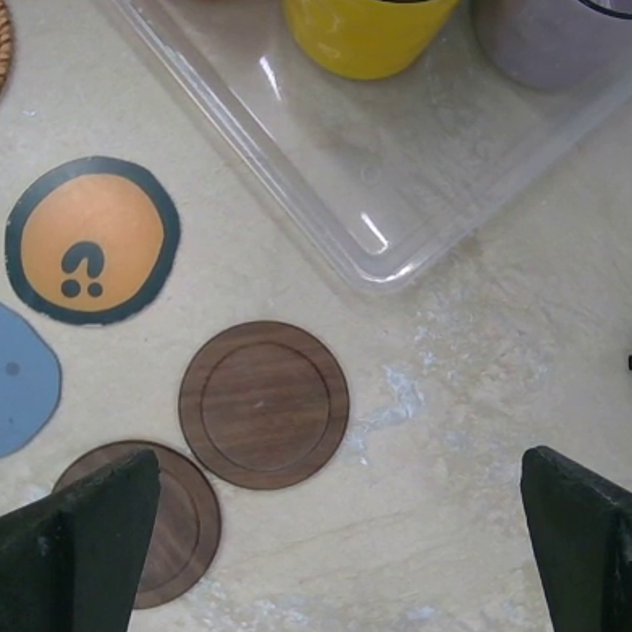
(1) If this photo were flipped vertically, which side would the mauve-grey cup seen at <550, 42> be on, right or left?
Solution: Right.
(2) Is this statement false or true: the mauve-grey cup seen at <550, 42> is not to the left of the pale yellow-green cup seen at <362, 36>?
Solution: True.
